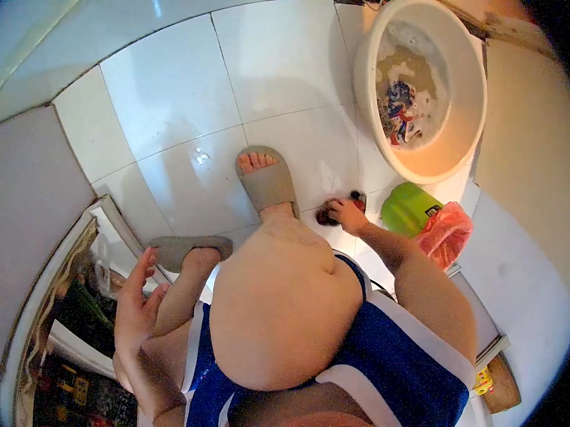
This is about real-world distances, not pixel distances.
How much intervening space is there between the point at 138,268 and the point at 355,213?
539 millimetres

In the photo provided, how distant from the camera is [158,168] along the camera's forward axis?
0.507m

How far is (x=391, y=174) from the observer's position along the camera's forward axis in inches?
27.14

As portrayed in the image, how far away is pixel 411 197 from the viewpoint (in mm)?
664

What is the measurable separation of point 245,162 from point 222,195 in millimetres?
127

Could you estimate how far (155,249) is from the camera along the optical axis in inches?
23.33

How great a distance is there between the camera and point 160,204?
0.559 m

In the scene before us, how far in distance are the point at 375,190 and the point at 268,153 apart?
1.285 feet

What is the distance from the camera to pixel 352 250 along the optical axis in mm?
855

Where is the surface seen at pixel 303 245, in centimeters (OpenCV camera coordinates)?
(2.0, 3.3, 22.9)

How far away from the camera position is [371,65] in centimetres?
31.5

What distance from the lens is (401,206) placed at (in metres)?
0.671

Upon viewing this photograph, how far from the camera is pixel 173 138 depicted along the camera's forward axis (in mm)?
473

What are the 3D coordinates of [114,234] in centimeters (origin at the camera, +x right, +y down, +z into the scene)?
(-47.6, 6.2, 47.3)

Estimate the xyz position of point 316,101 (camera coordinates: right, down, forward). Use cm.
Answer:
(8.8, -28.8, 50.8)
